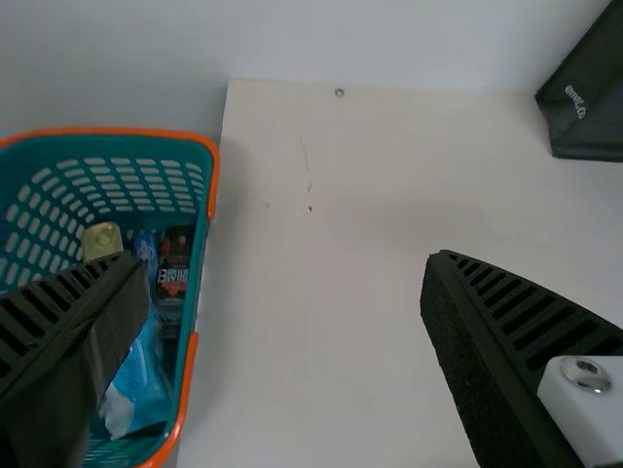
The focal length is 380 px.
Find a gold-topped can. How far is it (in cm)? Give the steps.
Pixel: (102, 241)
Edges: (81, 247), (119, 235)
Size in the image = √((119 − 81)² + (247 − 235)²) = 40 px
True size ≈ 5.6 cm
Distance = focal length × true size / size in the image = 380 × 5.6 / 40 = 53.2 cm
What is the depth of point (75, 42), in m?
0.517
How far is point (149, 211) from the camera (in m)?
0.605
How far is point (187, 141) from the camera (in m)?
0.474
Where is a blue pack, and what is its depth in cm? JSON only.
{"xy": [141, 375], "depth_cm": 46.7}
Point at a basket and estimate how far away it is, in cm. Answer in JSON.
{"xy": [185, 331], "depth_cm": 35.5}
